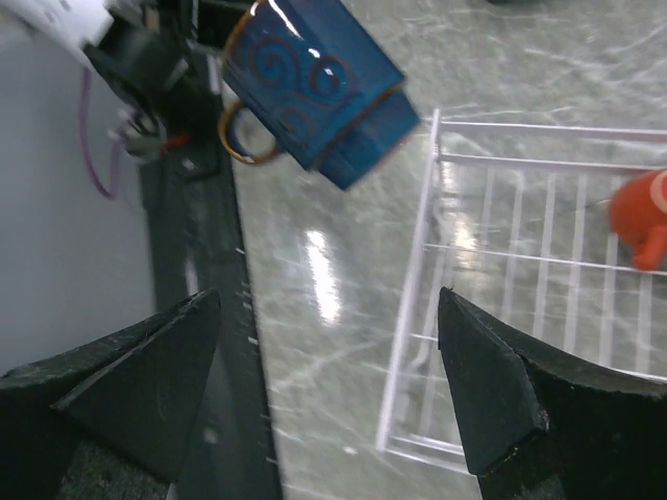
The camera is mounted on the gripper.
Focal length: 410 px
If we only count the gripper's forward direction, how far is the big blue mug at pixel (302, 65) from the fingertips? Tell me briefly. It's 8.8 centimeters.
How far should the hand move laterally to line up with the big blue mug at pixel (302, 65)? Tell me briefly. It's 1.2 centimeters to the left.
